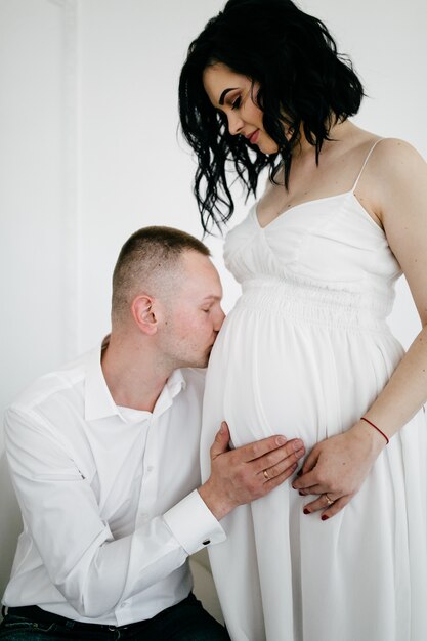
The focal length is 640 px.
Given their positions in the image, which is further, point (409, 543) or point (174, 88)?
point (174, 88)

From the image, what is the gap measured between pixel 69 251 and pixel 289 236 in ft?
5.64

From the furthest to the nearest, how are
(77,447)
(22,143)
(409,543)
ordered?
(22,143)
(77,447)
(409,543)

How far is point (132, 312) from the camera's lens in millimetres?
1442

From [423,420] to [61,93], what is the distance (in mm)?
2143

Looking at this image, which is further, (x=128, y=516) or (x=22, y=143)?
(x=22, y=143)

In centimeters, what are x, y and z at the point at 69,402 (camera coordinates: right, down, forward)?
(-32, 18, 139)

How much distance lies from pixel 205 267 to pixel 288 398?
428 mm

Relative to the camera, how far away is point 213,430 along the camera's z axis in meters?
1.29

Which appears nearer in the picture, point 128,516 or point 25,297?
point 128,516

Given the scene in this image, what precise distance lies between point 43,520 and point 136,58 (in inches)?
87.8

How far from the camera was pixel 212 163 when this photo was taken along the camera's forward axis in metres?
1.55

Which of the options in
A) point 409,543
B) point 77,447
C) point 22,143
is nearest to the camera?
point 409,543

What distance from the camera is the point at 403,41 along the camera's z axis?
2.73m

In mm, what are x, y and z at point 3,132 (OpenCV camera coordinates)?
(-802, -718, 2428)

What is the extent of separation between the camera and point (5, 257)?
2434mm

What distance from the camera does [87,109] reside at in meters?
2.80

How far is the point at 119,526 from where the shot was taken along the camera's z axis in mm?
1419

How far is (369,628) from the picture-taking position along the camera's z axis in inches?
44.2

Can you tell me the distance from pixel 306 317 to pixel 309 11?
2101mm

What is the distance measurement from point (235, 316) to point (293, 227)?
22 cm

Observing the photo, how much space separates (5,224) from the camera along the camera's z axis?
2.43 meters

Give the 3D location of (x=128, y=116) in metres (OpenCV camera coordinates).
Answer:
(-0.38, -0.92, 2.85)
